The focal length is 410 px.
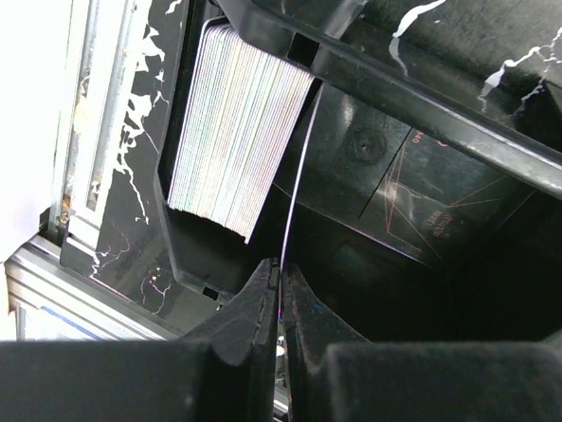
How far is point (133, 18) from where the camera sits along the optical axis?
0.229 m

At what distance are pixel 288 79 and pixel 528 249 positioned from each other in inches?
4.78

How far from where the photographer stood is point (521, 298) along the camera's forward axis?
0.160 meters

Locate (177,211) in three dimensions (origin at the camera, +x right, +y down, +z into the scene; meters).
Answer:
(-0.048, 0.000, 0.190)

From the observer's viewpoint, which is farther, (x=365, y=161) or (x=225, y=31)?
(x=365, y=161)

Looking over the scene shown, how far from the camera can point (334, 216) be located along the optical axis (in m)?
0.227

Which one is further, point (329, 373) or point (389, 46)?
point (389, 46)

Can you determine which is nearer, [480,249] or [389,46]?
[389,46]

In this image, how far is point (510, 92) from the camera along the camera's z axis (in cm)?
16.8

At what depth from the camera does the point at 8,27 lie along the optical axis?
0.752ft

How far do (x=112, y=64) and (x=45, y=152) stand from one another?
12.0 centimetres

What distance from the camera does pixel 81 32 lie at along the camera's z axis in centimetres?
26.8

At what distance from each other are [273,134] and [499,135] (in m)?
0.073

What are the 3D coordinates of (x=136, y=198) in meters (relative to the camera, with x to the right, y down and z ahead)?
(-0.095, -0.008, 0.272)

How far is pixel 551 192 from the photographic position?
10.8 cm

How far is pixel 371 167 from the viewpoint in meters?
0.203

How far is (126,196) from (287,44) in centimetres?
20.2
